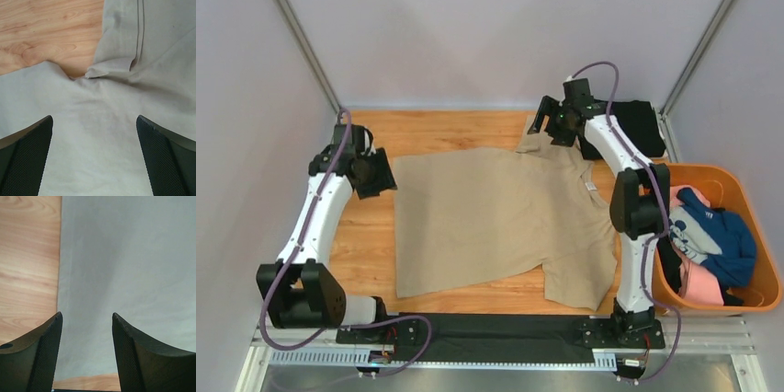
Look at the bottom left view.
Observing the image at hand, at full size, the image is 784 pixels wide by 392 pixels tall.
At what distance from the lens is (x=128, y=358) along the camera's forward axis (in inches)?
3.51

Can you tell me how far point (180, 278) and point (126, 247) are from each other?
0.489ft

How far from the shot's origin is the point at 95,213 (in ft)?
0.884

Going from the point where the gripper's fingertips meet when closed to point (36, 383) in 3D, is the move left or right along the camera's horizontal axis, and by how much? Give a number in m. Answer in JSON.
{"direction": "left", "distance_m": 0.019}

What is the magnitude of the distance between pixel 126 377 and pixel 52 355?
49 millimetres

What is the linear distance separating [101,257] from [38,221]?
4.84 inches

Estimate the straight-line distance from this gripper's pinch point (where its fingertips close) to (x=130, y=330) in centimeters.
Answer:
5.7

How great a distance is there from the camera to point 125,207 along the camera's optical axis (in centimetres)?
28.0

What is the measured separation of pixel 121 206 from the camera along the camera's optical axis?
0.278m

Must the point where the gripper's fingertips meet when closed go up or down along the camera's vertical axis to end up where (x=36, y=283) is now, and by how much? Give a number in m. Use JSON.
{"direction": "up", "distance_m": 0.040}

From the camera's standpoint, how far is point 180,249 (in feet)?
1.103

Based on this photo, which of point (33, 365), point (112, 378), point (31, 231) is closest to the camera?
point (33, 365)

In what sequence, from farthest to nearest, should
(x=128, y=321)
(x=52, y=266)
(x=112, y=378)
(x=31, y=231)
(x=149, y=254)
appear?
(x=112, y=378) → (x=128, y=321) → (x=149, y=254) → (x=52, y=266) → (x=31, y=231)

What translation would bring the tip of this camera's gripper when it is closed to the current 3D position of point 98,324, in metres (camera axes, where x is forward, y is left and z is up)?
(0.195, -0.012, -0.044)

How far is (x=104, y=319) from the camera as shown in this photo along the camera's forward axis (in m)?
0.343

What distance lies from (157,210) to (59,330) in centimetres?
28.3

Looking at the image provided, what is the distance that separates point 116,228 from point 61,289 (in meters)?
0.151

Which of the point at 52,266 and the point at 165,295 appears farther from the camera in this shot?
the point at 165,295

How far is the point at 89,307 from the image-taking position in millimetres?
324

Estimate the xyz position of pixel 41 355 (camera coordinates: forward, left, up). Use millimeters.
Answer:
(79, 29, -31)

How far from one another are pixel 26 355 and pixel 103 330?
11.74 inches

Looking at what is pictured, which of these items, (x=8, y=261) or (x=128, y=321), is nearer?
(x=8, y=261)

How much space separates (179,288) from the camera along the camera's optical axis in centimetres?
36.9

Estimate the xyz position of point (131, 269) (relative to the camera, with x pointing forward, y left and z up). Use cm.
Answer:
(32.1, -6.7, 5.0)

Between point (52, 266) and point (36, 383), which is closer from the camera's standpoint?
point (36, 383)

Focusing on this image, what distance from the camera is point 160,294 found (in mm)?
360

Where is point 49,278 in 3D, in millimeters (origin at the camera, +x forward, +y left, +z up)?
(284, 89, 28)
